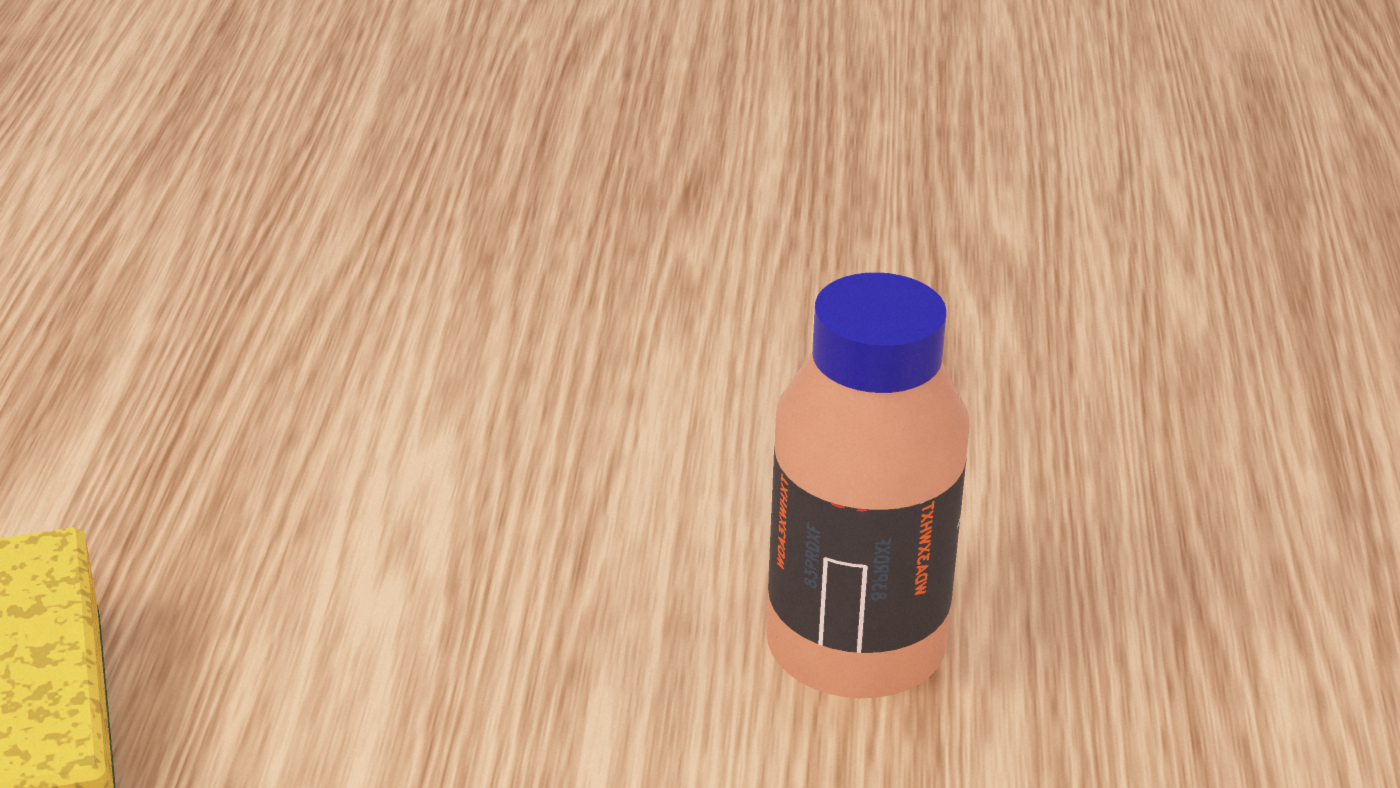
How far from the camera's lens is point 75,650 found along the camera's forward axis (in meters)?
0.531

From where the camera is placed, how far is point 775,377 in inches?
26.58

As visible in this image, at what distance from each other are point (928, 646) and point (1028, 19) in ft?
1.203

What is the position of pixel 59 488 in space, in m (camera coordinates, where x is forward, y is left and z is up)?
(0.628, 0.174, -0.026)

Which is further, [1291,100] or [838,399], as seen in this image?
[1291,100]

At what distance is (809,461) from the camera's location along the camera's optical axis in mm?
531

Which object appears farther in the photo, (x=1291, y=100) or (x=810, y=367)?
(x=1291, y=100)

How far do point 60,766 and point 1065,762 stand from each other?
0.231m

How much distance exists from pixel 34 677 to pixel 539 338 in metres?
0.211

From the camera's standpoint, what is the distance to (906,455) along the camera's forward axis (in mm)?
526

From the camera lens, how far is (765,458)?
64.4 cm

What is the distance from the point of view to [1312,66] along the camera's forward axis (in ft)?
2.747

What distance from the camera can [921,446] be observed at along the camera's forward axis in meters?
0.527

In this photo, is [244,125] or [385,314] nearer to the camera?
[385,314]

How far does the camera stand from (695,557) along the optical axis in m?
0.609

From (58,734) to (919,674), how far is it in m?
0.204

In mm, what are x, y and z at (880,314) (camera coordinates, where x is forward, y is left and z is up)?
(524, -41, 18)
